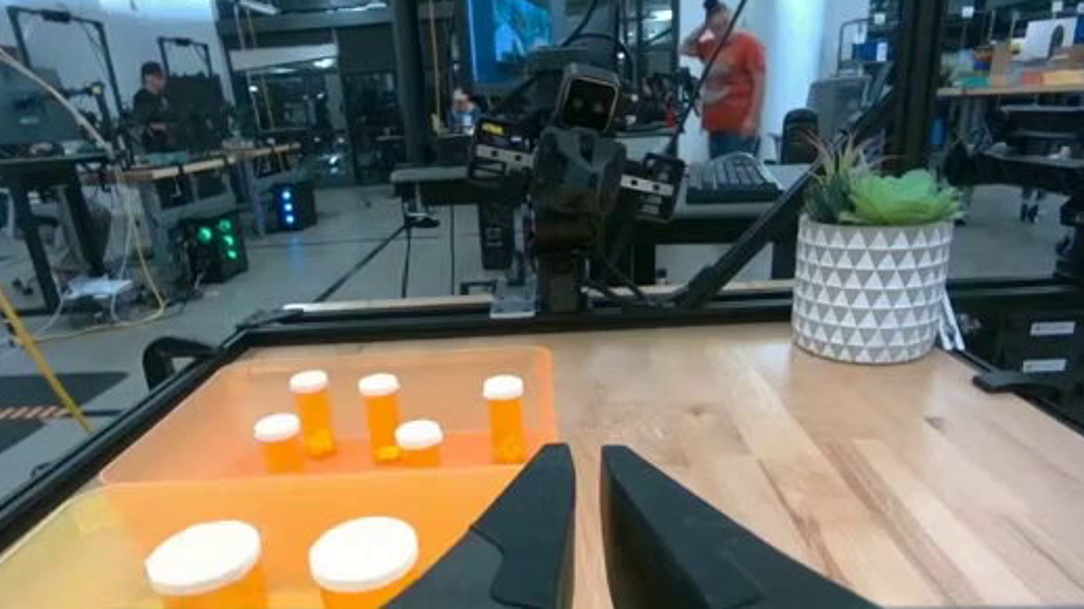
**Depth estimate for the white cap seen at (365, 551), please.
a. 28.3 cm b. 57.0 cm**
a. 28.3 cm

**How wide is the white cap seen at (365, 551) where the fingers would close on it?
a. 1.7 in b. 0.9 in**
a. 1.7 in

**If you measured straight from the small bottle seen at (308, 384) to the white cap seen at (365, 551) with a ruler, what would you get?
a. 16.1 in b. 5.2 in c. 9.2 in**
c. 9.2 in

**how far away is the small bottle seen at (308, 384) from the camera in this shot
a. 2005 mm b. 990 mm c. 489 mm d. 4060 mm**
c. 489 mm

